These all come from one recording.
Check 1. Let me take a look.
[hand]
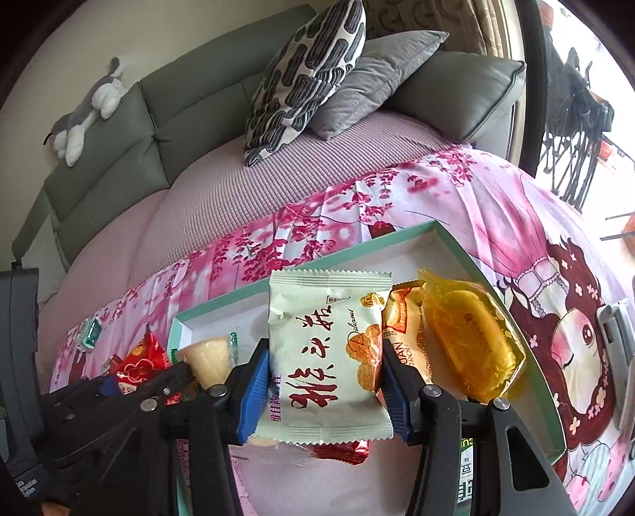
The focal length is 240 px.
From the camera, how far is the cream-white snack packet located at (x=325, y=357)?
10.4 cm
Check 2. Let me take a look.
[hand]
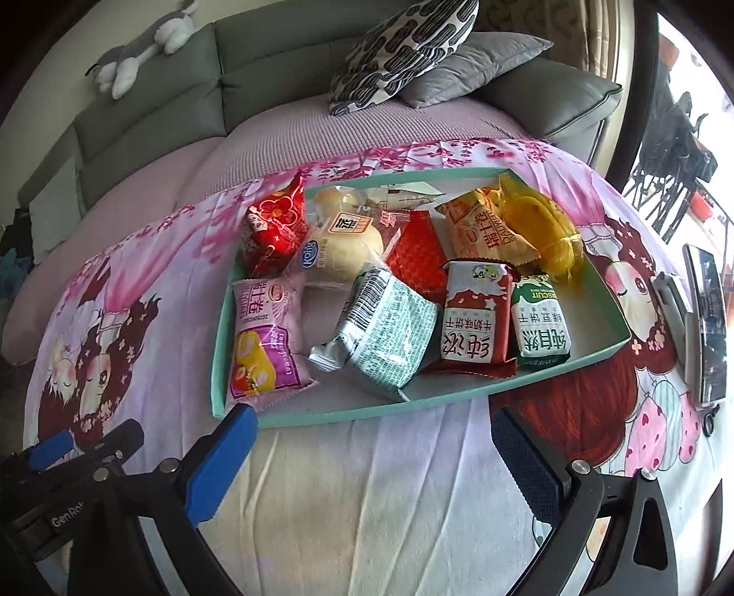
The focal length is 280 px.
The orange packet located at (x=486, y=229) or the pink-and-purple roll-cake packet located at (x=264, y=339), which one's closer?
The pink-and-purple roll-cake packet
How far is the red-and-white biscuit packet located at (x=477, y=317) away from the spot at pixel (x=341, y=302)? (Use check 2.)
10.7 cm
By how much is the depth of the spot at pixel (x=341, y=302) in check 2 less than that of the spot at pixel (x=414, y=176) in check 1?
7.7 cm
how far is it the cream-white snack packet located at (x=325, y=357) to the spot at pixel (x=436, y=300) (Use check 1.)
9.5 cm
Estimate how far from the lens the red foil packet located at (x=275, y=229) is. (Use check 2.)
18.3 cm
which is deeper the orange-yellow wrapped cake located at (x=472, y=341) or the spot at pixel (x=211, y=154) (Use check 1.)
The spot at pixel (x=211, y=154)
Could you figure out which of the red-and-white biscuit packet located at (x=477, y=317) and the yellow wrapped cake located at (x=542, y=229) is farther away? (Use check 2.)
The yellow wrapped cake
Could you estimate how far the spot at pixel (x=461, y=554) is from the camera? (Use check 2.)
11.4 cm
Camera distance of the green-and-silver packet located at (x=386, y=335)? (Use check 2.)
15.3 cm
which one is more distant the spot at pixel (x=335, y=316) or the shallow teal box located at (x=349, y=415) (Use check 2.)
The spot at pixel (x=335, y=316)
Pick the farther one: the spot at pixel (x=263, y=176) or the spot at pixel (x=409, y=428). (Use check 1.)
The spot at pixel (x=263, y=176)
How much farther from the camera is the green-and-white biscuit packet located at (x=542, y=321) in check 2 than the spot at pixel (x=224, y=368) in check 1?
2.6 cm
